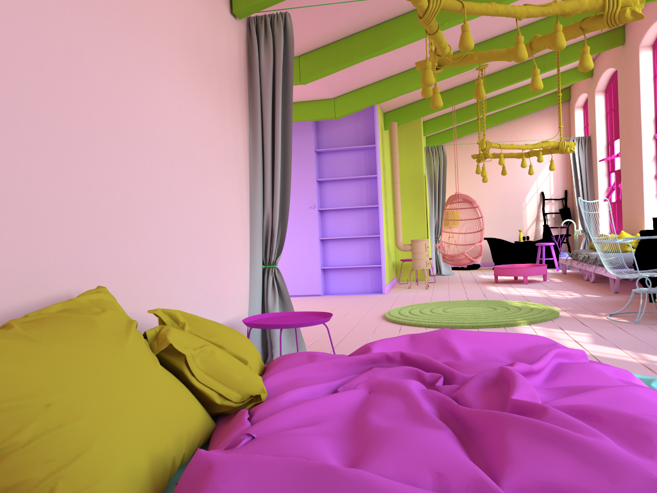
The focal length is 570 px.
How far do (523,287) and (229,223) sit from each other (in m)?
6.17

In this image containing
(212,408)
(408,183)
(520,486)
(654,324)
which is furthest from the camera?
(408,183)

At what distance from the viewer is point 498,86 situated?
31.6 ft

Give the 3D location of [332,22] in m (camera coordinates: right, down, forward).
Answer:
(0.04, -2.27, 5.61)

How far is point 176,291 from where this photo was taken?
3195mm

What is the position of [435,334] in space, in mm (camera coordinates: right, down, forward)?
(510, 388, 2702)

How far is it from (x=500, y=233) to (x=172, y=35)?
1170cm

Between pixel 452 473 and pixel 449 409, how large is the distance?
1.56 ft

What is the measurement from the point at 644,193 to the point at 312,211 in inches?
201

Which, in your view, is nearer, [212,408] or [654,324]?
[212,408]

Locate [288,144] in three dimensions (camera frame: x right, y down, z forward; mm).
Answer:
(-319, -861, 4525)

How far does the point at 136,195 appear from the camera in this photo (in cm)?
282

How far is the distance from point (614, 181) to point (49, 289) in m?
11.2

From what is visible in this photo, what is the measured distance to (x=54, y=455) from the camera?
1393 millimetres

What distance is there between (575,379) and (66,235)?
208 centimetres

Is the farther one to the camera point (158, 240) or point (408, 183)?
point (408, 183)

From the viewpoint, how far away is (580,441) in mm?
1437

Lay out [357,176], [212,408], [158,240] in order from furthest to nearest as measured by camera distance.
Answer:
[357,176] → [158,240] → [212,408]

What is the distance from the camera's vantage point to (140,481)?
152 centimetres

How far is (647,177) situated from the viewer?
8.68m

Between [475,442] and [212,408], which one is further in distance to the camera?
[212,408]

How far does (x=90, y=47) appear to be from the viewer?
2.50 meters

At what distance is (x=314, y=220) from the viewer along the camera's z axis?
909 cm
